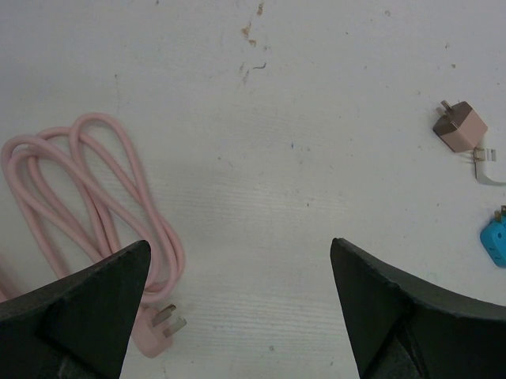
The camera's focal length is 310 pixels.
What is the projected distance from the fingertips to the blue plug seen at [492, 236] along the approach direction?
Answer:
About 11.3 cm
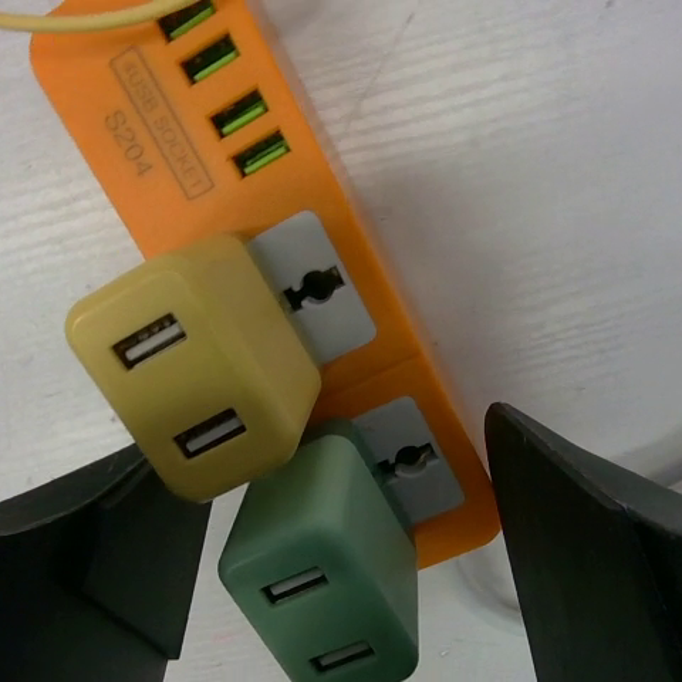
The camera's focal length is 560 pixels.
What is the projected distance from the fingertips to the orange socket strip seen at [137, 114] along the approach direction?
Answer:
About 3.3 cm
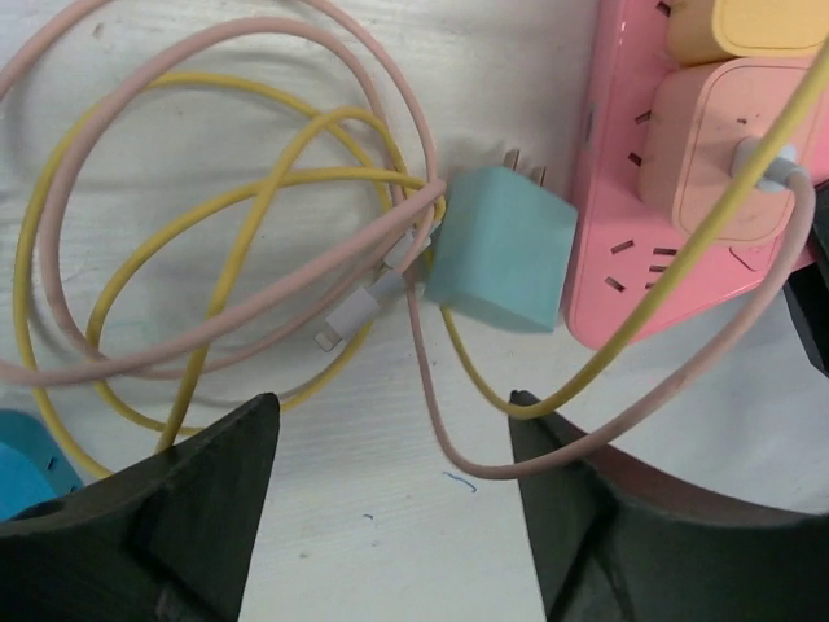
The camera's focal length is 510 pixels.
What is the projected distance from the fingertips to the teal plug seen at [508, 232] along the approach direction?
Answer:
About 3.8 cm
